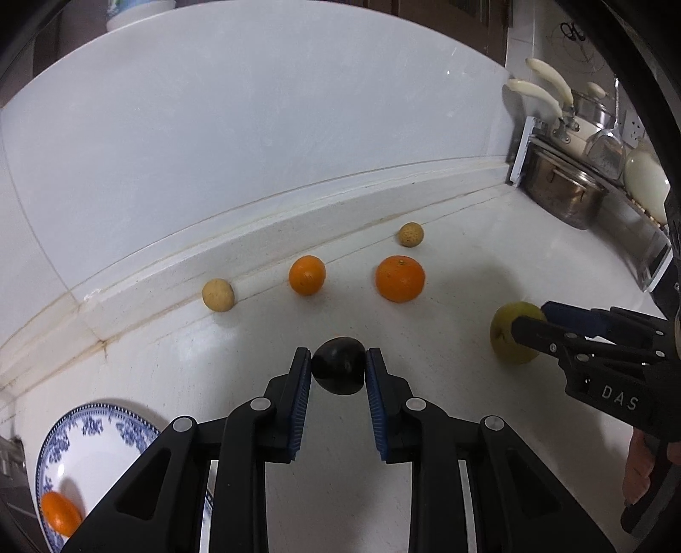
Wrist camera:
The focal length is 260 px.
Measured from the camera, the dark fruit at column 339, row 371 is 11.2 centimetres away.
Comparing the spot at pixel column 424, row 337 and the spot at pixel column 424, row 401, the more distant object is the spot at pixel column 424, row 337.
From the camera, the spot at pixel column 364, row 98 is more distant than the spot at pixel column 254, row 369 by 2.6 centimetres.
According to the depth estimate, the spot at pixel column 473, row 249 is 27.5 centimetres from the camera.
